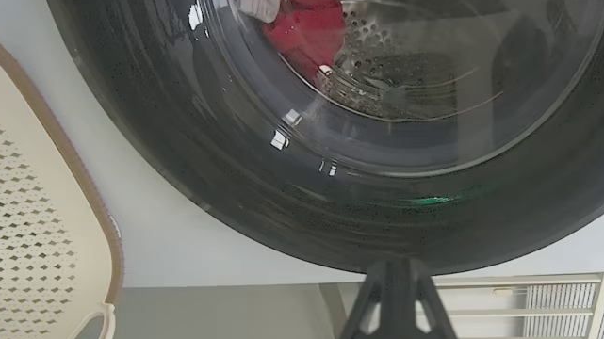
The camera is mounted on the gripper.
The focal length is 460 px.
**Would you say point column 534, row 176 or point column 371, row 166 is farther from the camera?
a: point column 534, row 176 b: point column 371, row 166**
b: point column 371, row 166

**Checking: how far is point column 56, row 290 from my camera right now?
a: 499 millimetres b: 850 millimetres**
a: 499 millimetres

**Is it more than 300 millimetres from the camera to point column 419, row 234?
a: Yes b: No**
a: Yes

